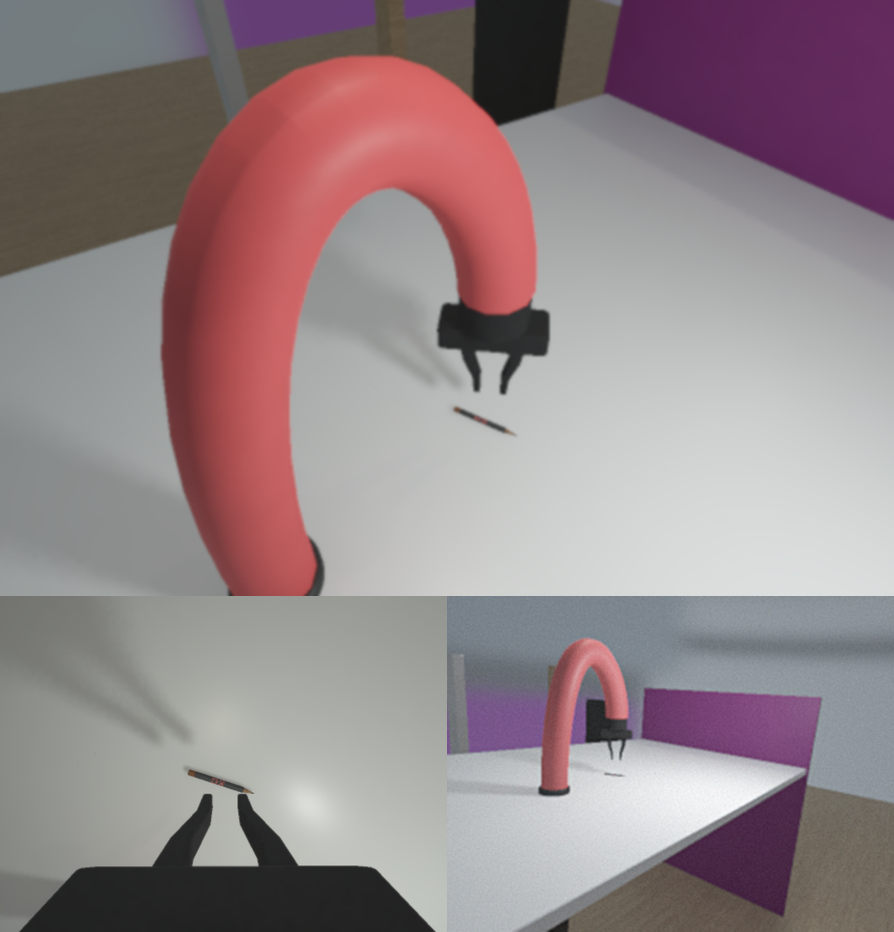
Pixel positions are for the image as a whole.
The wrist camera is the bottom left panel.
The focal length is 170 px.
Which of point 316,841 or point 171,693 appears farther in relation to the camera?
point 316,841

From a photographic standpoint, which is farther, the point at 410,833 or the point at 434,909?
the point at 434,909

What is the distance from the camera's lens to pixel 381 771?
214 millimetres

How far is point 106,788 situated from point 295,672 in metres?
0.259

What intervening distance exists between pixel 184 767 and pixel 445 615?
0.997ft

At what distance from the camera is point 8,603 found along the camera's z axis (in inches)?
6.27

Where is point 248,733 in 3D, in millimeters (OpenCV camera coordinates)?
(29, -35, 198)

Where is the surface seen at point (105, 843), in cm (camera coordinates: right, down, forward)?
(-16.6, 11.1, 24.1)

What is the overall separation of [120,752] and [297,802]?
0.230 meters

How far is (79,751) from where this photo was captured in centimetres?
20.2

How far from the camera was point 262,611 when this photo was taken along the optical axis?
0.164m

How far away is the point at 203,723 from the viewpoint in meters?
0.194

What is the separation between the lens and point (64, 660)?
0.569 ft

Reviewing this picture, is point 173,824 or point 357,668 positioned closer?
point 357,668

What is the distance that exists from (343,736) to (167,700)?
0.203m

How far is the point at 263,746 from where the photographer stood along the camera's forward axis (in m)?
0.203

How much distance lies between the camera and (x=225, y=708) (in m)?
0.189
